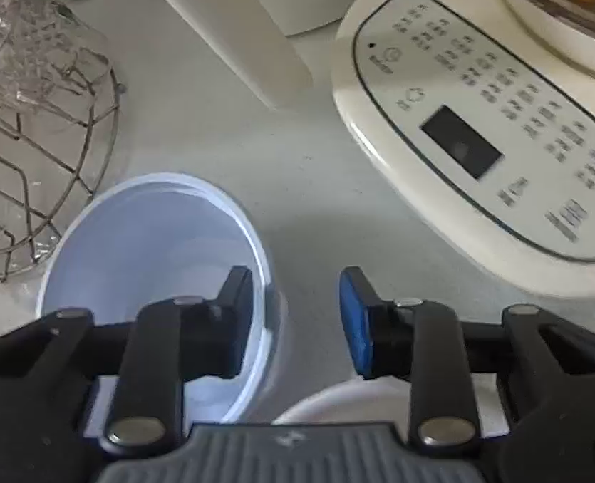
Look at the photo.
need distance the white bowl at pixel [335, 407] to pixel [370, 111]
Answer in millimeters. Roughly is fine. I get 112 mm.
Say the depth of the white bowl at pixel [335, 407]. Answer in millimeters. Roughly is fine. Its depth is about 151 mm.
What's the depth to pixel [397, 235]? Answer in millimeters. Roughly is fine. The camera is 217 mm from pixel [397, 235].
Estimate the real-world distance between pixel [397, 235] and pixel [336, 216]. Answer in millimeters. Roughly is fine. roughly 29 mm
Could you check if pixel [476, 166] is closer to the camera than 240 mm? yes
Would you say pixel [336, 216] sits under 97 mm away from the camera? no
If you stretched a string from pixel [264, 404] straight to pixel [476, 166], how long would it be? Answer in millimeters. Roughly is fine. That's roughly 129 mm.
